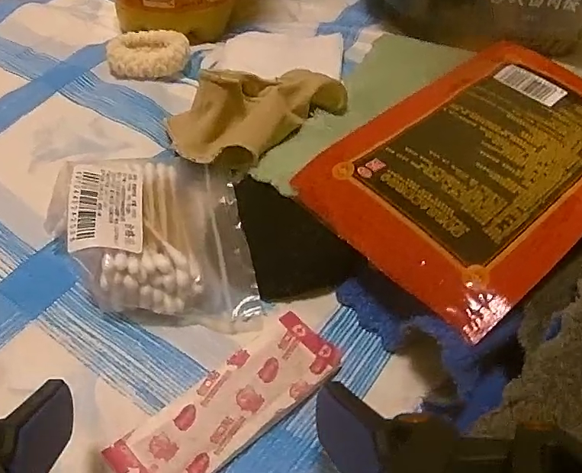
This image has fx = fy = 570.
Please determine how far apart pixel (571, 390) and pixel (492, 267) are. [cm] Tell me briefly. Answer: A string stretched from pixel (571, 390) to pixel (492, 267) would measure 5.7 centimeters.
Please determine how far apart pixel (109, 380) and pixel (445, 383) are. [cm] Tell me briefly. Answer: A string stretched from pixel (109, 380) to pixel (445, 383) would measure 12.8 centimeters.
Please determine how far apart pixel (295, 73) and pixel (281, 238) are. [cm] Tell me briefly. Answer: A string stretched from pixel (295, 73) to pixel (281, 238) would measure 12.1 centimeters.
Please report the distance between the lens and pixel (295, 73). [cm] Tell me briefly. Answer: The depth of pixel (295, 73) is 31.3 centimeters.
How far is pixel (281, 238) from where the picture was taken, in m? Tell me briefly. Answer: In this image, the depth of pixel (281, 238) is roughly 0.236 meters.
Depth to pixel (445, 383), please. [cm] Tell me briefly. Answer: The range from the camera to pixel (445, 383) is 20.8 centimeters.
